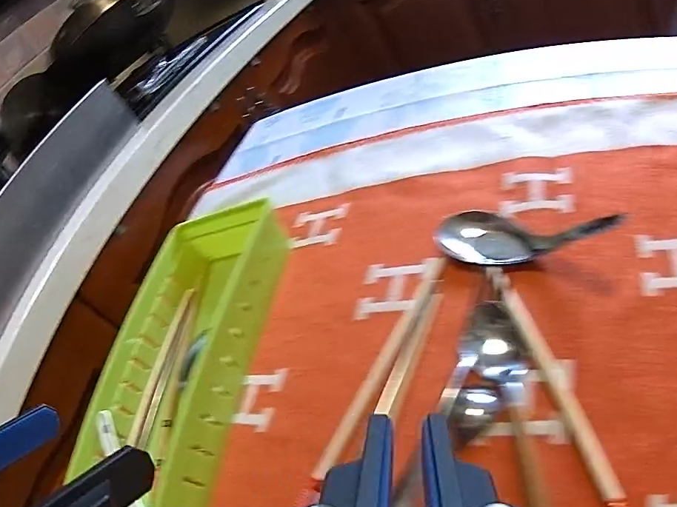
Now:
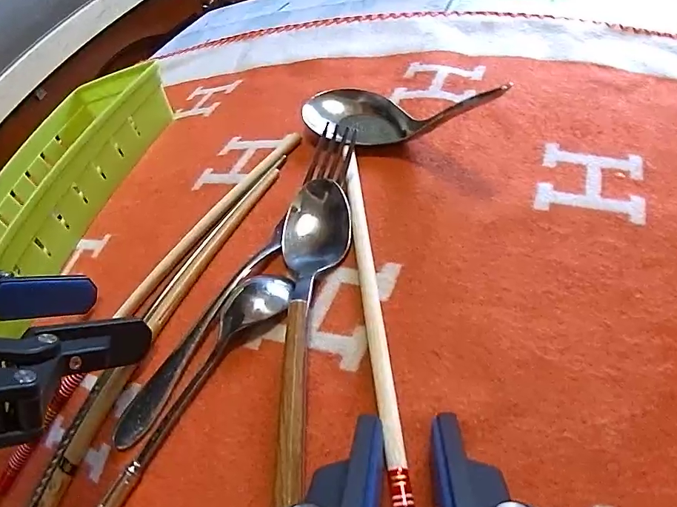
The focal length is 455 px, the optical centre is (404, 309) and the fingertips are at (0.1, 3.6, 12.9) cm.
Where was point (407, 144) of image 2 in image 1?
[539, 259]
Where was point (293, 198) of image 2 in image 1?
[469, 322]
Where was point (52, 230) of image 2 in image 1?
[216, 369]
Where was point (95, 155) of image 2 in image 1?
[230, 293]
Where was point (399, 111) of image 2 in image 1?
[524, 229]
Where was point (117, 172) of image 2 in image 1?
[260, 307]
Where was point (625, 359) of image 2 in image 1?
out of view
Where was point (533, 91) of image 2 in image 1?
[614, 187]
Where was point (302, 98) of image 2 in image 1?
[424, 221]
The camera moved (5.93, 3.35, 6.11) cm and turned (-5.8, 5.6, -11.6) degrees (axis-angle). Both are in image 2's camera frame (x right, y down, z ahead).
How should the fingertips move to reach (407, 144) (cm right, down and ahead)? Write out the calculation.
Match in image 1: (539, 259)
Lens distortion: small
Without the rotation = (539, 259) rotated by (5.8, -5.6, 11.6) degrees = (505, 237)
Parallax in x = 505 - 407 = 98 px
Pixels from centre = 505 - 404 = 101 px
Depth = (focal length * move right - pixels from centre * move ahead) / parallax = (455 * 5.93 - 101 * 6.11) / 98 = (2698.15 - 617.11) / 98 = 2081.04 / 98 = 21.2 cm
Right of the camera: about 0.1 cm
Down from the camera: about -8.1 cm
From the fingertips = (right, down, depth) - fingertips = (0.1, -8.1, 21.2) - (0.1, 3.6, 12.9) = (0.0, -11.7, 8.3) cm
Would the fingertips close on that exact spot? no
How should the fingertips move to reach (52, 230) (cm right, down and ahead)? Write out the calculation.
Match in image 1: (216, 369)
Lens distortion: too large to triangulate
Depth by eye: about 20.2 cm
Right of the camera: about -20.4 cm
Down from the camera: about -4.6 cm
From the fingertips = (right, down, depth) - fingertips = (-20.4, -4.6, 20.2) - (0.1, 3.6, 12.9) = (-20.5, -8.2, 7.3) cm
Would the fingertips close on that exact spot? no
